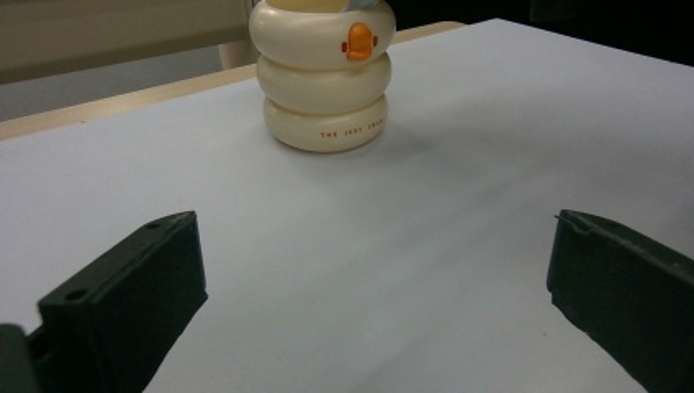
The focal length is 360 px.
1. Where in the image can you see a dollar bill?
Not visible
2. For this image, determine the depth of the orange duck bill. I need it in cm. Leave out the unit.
22.1
